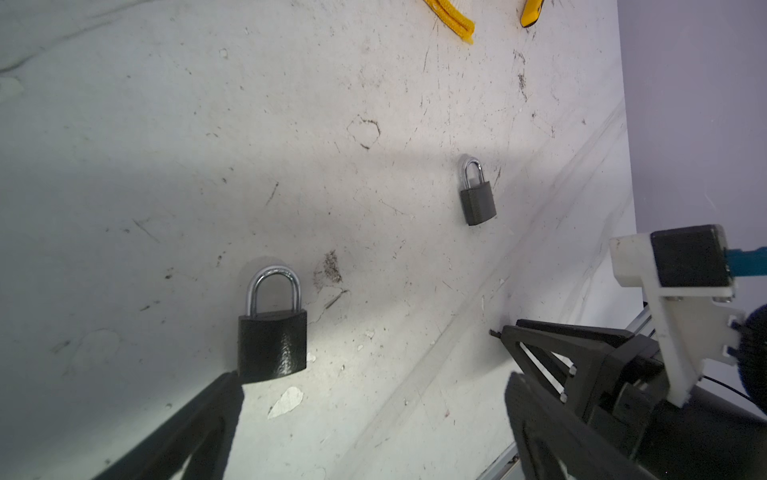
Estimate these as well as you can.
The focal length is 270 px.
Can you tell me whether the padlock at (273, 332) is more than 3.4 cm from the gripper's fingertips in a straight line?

Yes.

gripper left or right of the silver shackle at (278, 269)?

Right.

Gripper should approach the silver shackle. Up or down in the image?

Up.

